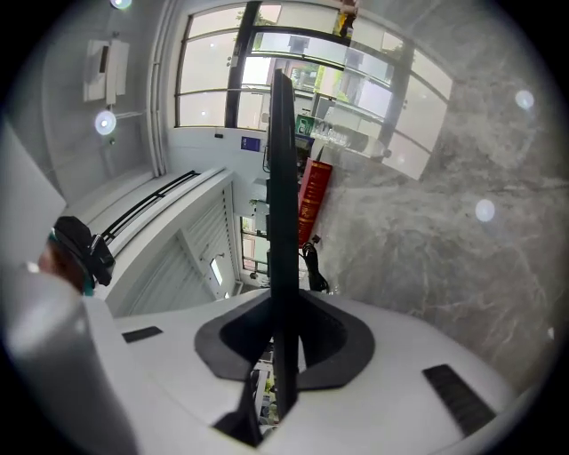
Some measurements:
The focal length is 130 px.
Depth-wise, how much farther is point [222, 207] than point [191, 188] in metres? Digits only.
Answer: 1.49
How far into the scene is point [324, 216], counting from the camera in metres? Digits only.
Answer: 0.30
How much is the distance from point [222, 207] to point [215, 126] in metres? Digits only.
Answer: 2.16
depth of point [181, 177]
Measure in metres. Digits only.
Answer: 2.87
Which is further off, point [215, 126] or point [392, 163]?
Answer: point [215, 126]
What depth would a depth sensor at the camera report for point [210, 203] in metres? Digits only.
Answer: 2.99
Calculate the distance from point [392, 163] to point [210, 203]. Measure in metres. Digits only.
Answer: 3.52
